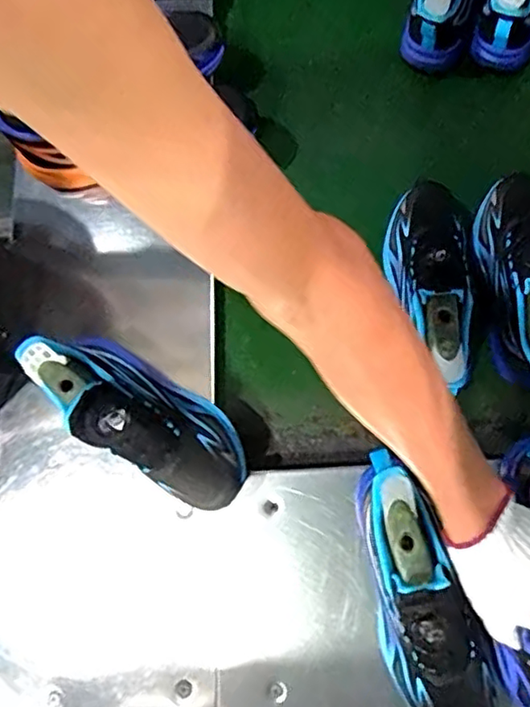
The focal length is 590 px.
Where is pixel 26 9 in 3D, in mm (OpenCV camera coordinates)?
(-84, -124, 219)

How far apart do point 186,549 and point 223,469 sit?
0.113 meters

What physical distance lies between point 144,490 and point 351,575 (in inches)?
9.33

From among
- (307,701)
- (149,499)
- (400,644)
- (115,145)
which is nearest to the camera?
(115,145)

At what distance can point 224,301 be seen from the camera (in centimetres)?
69.2

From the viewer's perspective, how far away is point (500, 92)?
67.5cm

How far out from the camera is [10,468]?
69.8 centimetres

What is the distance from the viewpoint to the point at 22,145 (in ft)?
2.135

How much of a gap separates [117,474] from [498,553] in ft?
1.345

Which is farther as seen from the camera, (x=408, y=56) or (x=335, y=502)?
(x=408, y=56)

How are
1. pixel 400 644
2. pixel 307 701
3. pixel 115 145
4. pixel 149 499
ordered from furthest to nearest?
1. pixel 149 499
2. pixel 307 701
3. pixel 400 644
4. pixel 115 145

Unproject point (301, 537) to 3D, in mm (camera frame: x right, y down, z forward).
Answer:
(42, 187, 628)

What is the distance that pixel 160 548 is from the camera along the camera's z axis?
0.668 m

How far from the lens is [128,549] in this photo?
2.228 feet

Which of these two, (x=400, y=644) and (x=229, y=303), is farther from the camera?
(x=229, y=303)

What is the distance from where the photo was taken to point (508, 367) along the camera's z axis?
2.031ft

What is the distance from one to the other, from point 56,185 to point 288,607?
527 millimetres

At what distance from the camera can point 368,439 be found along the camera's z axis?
2.129 feet

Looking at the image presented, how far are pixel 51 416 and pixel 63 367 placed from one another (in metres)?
0.131

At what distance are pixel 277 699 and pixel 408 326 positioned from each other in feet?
1.399

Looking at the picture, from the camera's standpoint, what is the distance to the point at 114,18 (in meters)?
0.219

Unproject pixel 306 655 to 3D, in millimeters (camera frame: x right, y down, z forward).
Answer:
(45, 296, 613)

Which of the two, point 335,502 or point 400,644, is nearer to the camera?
point 400,644
